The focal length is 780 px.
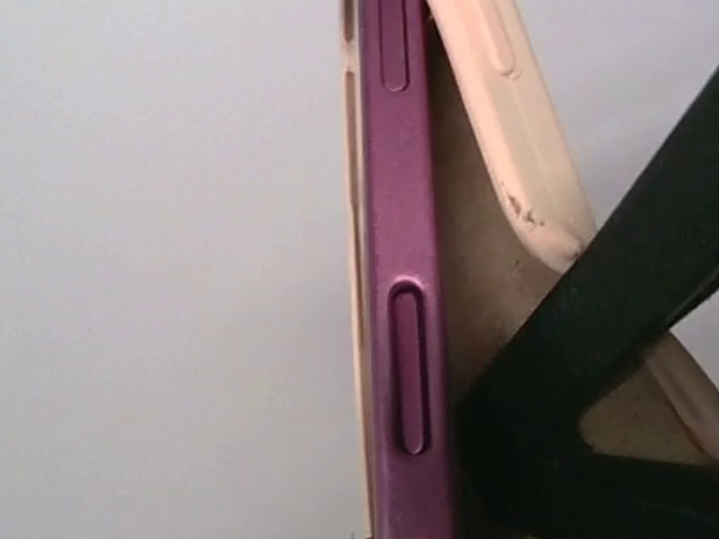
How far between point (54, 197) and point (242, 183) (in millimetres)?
87

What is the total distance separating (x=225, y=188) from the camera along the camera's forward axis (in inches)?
14.99

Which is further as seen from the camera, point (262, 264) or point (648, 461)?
point (262, 264)

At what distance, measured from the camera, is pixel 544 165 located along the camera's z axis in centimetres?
8.4

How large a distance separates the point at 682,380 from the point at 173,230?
33.2 centimetres

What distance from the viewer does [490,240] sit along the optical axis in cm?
9.8

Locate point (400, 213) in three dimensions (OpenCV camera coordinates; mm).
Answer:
(5, -6, 85)

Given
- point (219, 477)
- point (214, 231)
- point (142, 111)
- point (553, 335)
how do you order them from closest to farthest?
point (553, 335)
point (142, 111)
point (214, 231)
point (219, 477)

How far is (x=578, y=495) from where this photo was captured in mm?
81

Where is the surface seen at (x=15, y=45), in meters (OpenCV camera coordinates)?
(-0.147, -0.096, 0.346)

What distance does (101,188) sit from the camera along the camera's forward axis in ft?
1.228

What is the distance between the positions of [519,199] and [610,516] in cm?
3.5

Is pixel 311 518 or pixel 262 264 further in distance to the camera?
pixel 311 518

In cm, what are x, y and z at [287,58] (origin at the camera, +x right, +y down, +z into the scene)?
(-3.2, -9.6, 36.2)

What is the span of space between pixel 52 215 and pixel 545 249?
0.338 m

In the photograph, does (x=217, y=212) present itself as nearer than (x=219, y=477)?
Yes

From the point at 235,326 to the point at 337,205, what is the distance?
0.084 meters

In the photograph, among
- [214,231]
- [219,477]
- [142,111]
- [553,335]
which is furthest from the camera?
[219,477]

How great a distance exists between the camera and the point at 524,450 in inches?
3.41

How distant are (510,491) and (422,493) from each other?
0.019 meters

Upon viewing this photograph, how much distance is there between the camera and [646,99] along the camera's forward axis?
15.14 inches

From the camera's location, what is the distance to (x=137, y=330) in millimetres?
403

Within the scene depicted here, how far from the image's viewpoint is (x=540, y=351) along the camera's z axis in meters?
0.077
